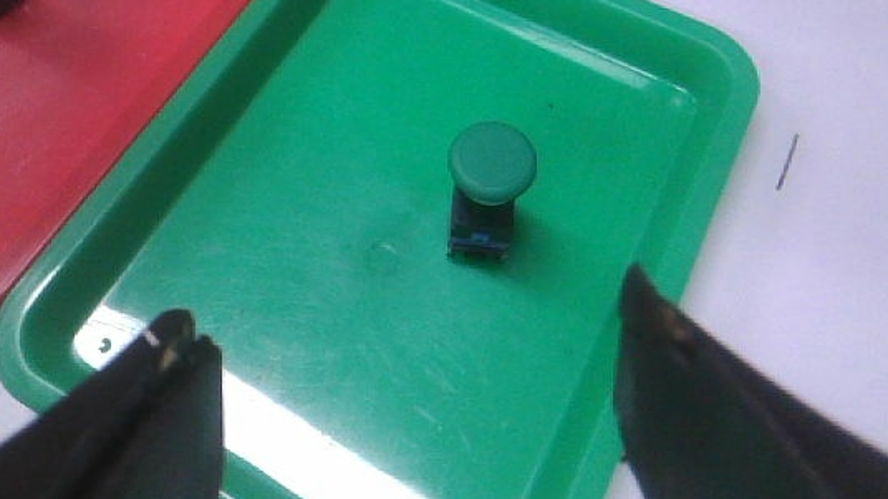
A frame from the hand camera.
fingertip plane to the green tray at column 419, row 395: 0.203 meters.
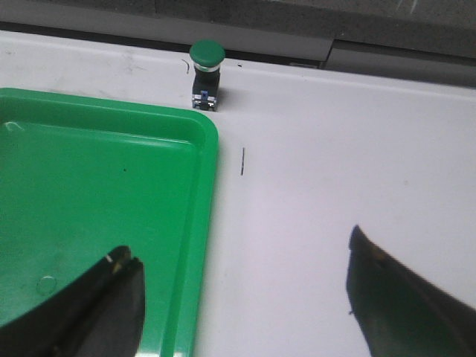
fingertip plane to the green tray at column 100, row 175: 0.255 meters.
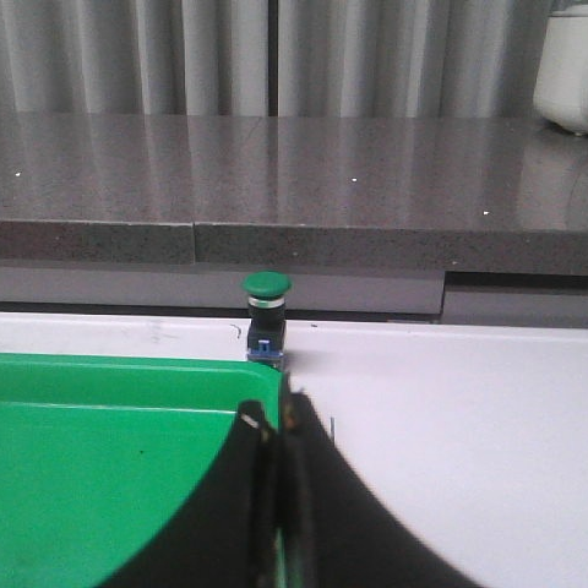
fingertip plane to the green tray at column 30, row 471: 0.212 meters.
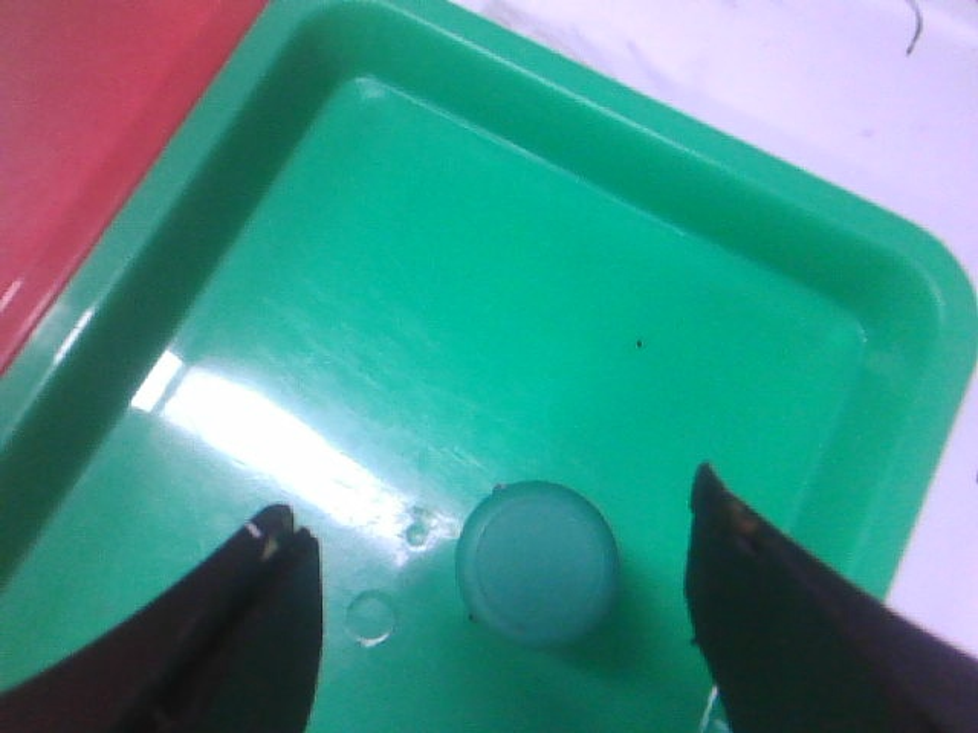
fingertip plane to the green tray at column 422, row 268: 0.173 meters.
